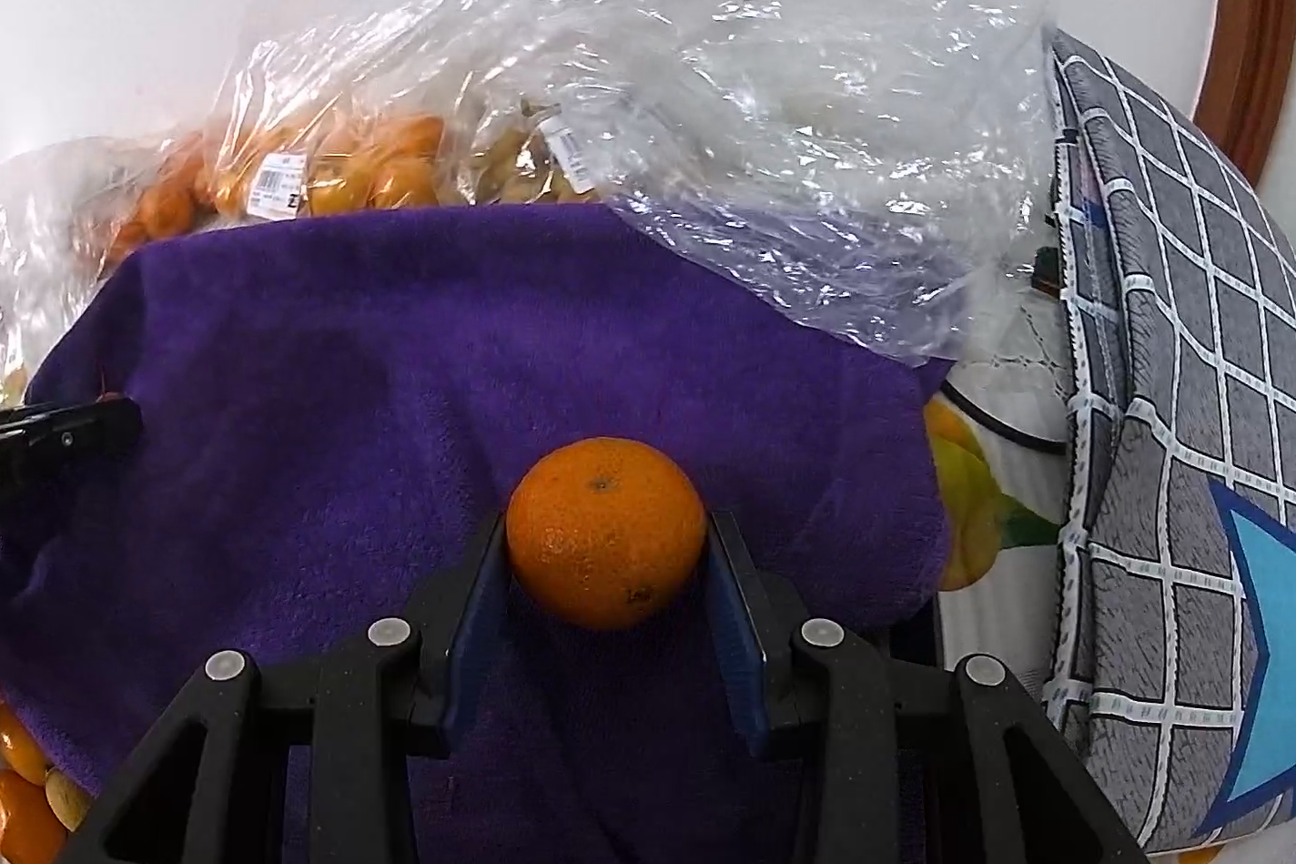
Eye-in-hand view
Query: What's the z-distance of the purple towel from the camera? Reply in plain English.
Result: From where the picture was taken, the purple towel is about 17.7 cm away.
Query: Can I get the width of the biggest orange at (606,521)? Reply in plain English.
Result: Width-wise, the biggest orange at (606,521) comes in at 3.8 cm.
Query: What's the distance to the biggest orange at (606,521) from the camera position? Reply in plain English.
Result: The z-distance from the camera to the biggest orange at (606,521) is 10.2 cm.
